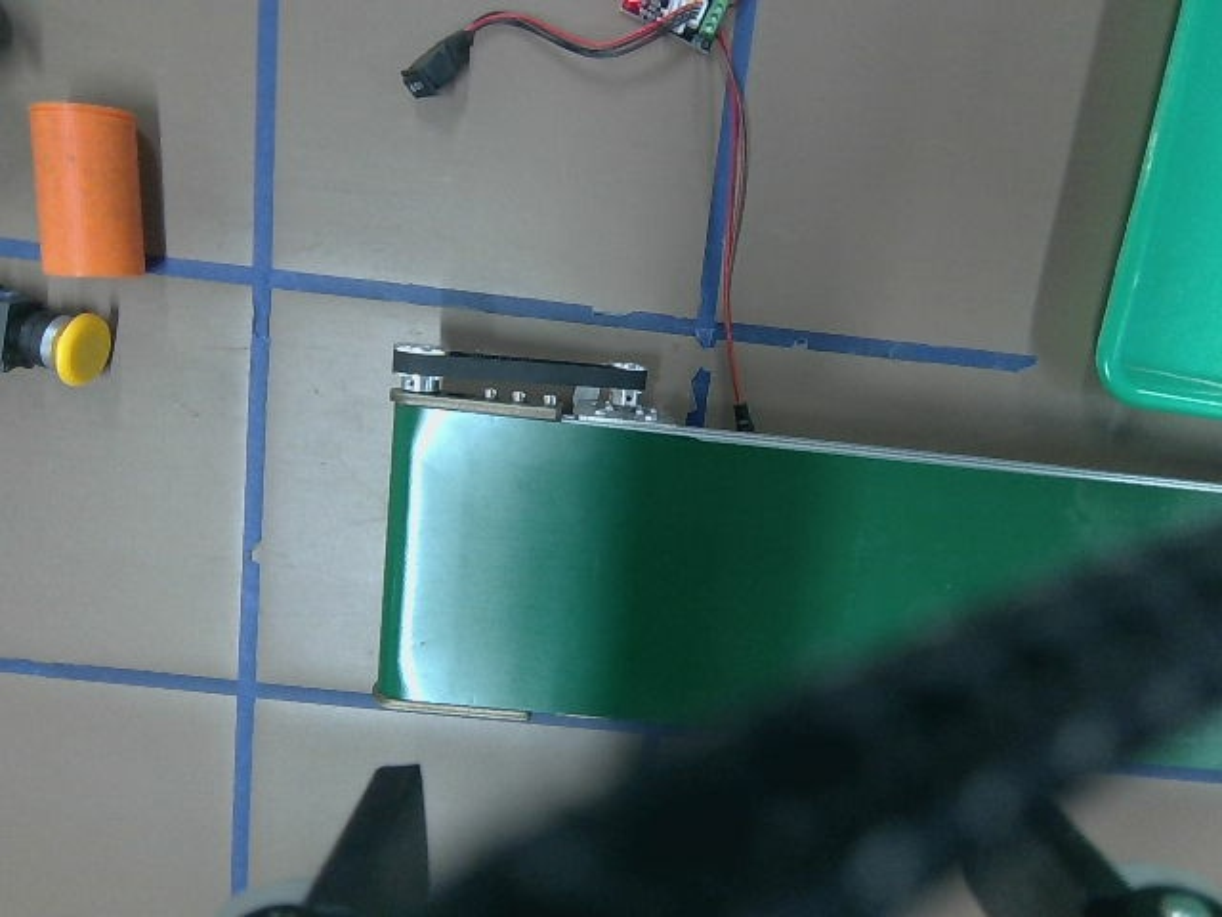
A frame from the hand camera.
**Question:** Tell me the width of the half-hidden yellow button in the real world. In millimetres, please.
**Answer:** 36

